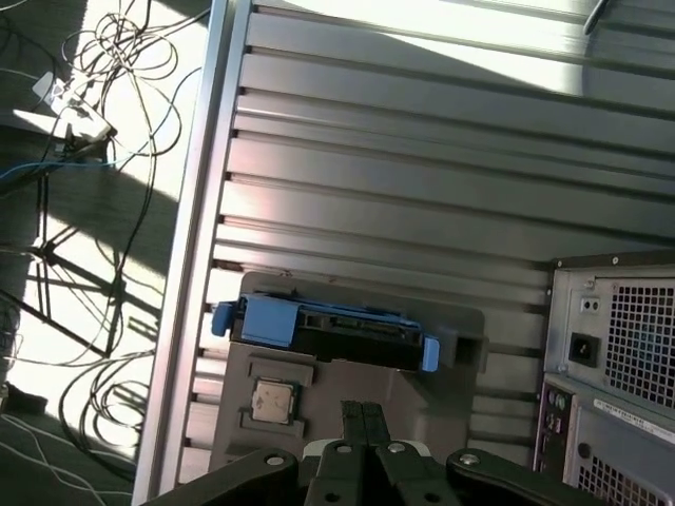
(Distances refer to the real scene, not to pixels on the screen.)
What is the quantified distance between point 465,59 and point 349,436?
14.76 inches

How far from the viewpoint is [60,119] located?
115.6 centimetres

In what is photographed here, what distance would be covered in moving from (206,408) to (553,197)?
1.209ft

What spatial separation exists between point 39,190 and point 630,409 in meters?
1.373

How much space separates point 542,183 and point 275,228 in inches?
9.82

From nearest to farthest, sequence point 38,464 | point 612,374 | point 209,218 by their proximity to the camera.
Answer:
1. point 612,374
2. point 209,218
3. point 38,464

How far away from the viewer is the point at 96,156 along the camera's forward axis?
120.7 centimetres

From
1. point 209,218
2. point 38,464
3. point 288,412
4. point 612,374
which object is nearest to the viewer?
point 612,374

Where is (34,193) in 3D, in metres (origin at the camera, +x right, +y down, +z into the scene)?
(-0.861, -0.185, 1.171)

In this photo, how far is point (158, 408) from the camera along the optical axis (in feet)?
1.195

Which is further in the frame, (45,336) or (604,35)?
(45,336)

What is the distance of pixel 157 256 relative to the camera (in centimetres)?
120.9

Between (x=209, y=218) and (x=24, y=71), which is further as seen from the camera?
(x=24, y=71)

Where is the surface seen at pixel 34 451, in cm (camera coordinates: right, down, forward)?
(-86.6, 55.1, 117.7)

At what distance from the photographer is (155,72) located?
4.003 feet

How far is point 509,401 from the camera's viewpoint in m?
0.375

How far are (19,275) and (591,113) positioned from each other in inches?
55.61

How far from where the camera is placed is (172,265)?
0.370 meters

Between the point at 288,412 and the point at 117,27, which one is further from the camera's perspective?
the point at 117,27

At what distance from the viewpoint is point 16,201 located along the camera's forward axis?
1.171m

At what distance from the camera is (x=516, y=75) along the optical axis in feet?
1.275

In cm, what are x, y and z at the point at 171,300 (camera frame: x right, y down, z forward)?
(-14.7, 3.7, 36.8)

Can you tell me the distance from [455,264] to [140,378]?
1113 millimetres
